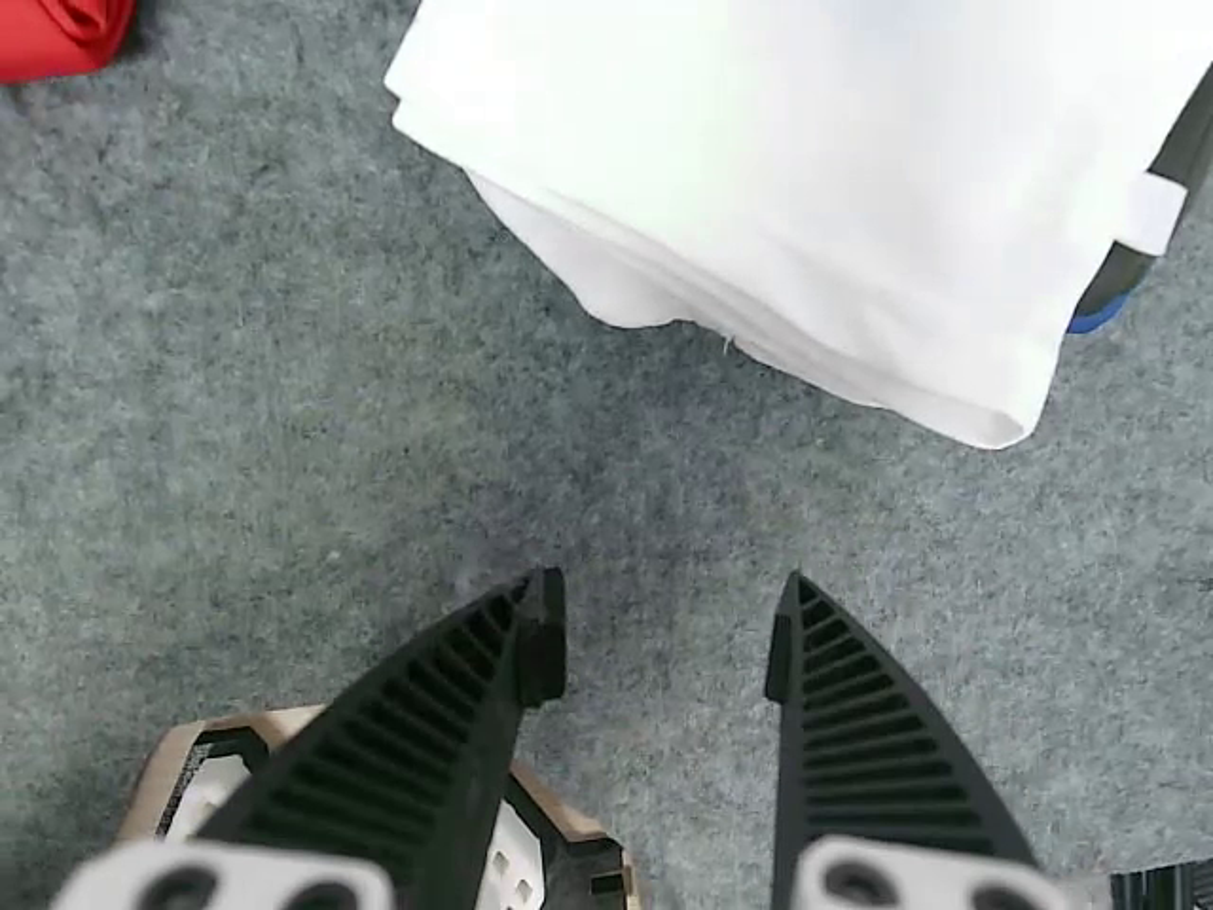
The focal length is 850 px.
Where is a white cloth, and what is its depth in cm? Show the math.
Position in the image: (882, 190)
Endpoints: (506, 223), (1172, 223)
Apparent size = 1172 - 506 = 666 px
Actual size ~ 13.2 cm
Depth = focal length * actual size / apparent size = 850 * 13.2 / 666 = 16.8 cm
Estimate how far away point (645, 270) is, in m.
0.165
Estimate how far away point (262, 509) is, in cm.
22.5
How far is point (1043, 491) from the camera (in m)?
0.256
